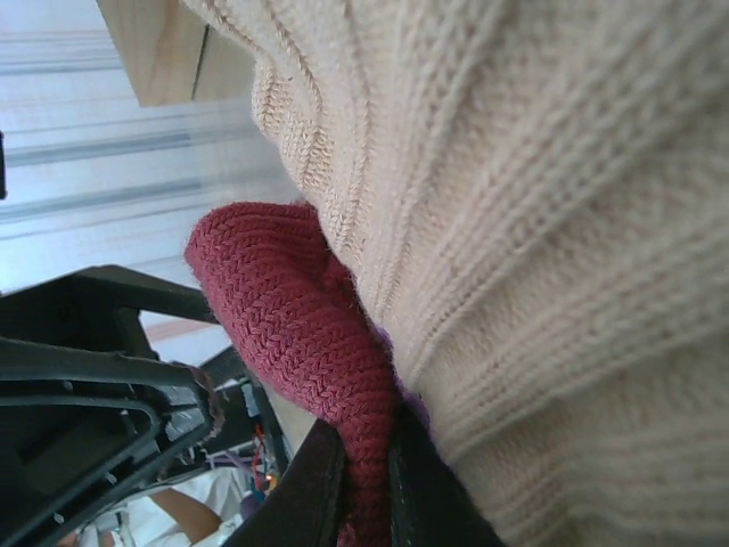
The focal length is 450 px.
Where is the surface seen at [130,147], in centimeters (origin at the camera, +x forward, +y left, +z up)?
(61.8, 32.1, 17.1)

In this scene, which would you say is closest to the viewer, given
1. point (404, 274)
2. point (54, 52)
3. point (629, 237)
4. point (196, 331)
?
point (629, 237)

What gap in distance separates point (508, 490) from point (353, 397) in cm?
2.7

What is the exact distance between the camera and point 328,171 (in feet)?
0.25

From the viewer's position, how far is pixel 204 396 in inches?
4.15

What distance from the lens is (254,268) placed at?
8.6 cm

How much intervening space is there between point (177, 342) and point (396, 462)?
28.73 inches

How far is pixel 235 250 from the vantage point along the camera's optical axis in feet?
0.29

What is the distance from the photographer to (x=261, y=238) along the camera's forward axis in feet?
0.29

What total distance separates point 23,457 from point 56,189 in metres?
0.60

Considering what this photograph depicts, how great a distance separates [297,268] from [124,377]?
0.05m

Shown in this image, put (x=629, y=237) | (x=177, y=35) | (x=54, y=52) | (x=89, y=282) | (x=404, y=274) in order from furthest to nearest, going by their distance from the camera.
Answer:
(x=54, y=52) → (x=177, y=35) → (x=89, y=282) → (x=404, y=274) → (x=629, y=237)

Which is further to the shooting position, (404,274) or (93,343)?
(93,343)

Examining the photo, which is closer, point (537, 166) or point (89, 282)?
point (537, 166)

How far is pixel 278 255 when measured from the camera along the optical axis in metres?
0.09

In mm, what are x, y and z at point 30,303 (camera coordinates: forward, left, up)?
(154, 115, -11)

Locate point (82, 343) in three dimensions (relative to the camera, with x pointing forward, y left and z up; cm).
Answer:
(17.4, 10.9, -2.8)

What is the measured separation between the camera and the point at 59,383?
0.330 ft

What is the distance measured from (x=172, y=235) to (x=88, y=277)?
0.54 meters

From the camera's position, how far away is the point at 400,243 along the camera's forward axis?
0.06 metres

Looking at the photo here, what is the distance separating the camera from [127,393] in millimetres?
104

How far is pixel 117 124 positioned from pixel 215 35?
0.46 m

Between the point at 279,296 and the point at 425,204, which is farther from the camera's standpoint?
the point at 279,296
